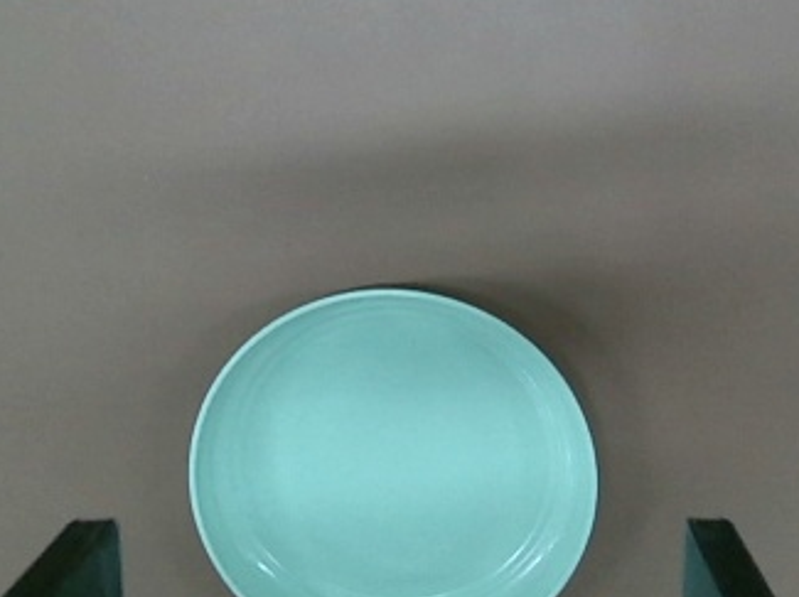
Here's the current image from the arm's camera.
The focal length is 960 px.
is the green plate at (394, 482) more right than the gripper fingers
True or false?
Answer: false
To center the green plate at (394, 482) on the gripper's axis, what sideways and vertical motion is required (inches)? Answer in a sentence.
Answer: The in-plane displacement from the gripper axis to the green plate at (394, 482) amounts to 1.0 in left and 4.6 in down.
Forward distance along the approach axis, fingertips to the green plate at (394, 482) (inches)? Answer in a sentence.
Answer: Counting only the direction the gripper points, the green plate at (394, 482) is ahead of the jaw tips by 11.9 in.
